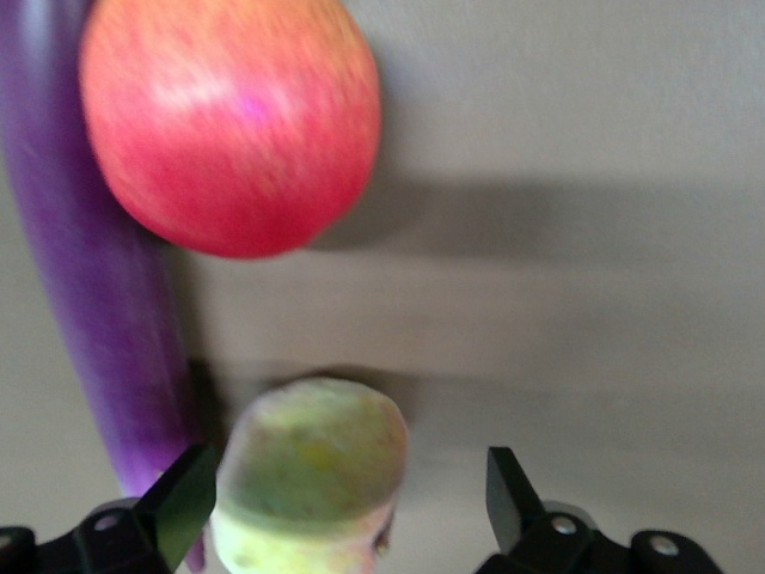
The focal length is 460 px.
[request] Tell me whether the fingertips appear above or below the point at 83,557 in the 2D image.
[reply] above
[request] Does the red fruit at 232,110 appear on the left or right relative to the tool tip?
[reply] left
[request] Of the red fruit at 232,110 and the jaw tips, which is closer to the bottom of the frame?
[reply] the jaw tips
